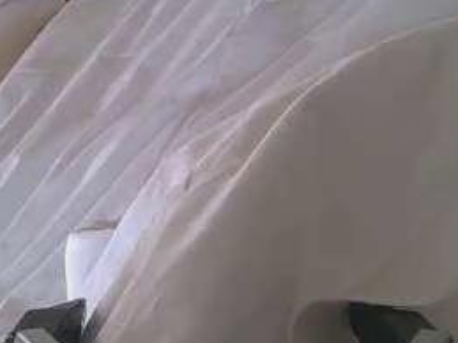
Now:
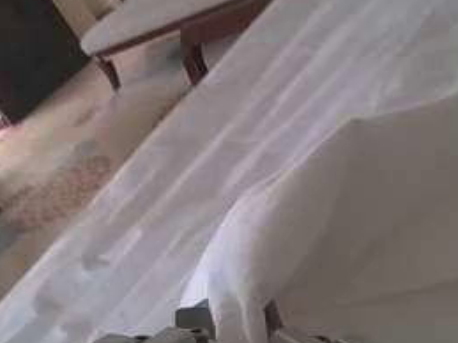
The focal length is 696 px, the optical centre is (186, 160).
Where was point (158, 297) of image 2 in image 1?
[41, 224]
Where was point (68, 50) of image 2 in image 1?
out of view
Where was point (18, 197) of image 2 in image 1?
out of view
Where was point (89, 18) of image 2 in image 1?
out of view
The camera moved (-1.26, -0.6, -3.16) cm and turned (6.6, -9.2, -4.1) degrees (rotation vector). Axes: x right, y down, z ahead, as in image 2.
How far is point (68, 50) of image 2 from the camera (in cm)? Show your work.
Same point in image 1: out of view, so can't triangulate
Depth ≈ 538.5 cm
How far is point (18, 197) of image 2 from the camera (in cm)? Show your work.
Same point in image 1: out of view, so can't triangulate
Depth ≈ 357.1 cm
